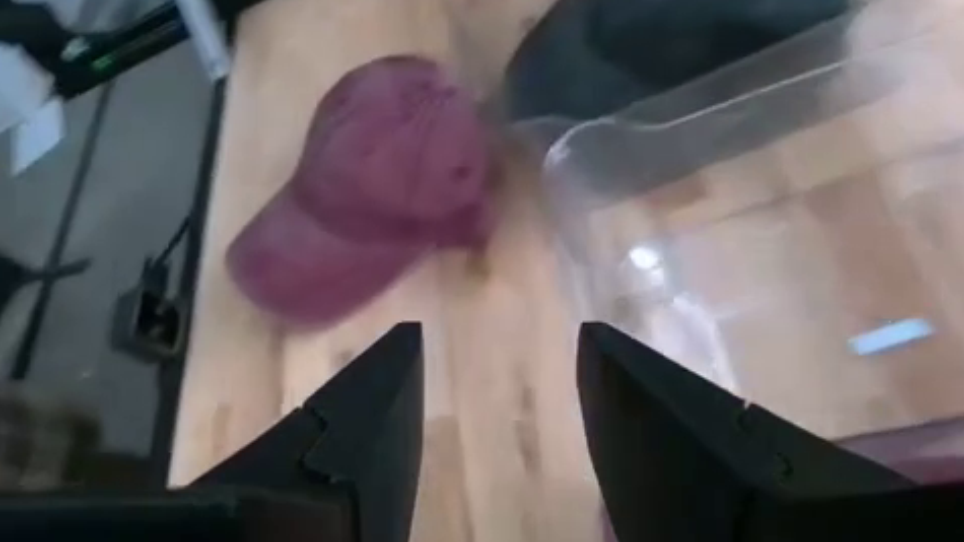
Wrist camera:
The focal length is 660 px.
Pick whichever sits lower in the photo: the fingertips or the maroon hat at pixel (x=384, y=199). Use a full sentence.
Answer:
The fingertips are lower in the photo.
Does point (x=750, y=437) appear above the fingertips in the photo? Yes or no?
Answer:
No.
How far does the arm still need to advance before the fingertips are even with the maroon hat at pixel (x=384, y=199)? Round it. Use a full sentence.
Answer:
The forward offset of the maroon hat at pixel (x=384, y=199) from the gripper's fingertips along the gripper's axis is 31 cm.
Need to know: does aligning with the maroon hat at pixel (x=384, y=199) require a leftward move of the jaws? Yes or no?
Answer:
Yes.
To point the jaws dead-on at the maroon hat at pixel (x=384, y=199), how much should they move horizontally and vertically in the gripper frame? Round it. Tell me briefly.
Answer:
It's 5 cm to the left and 7 cm down.
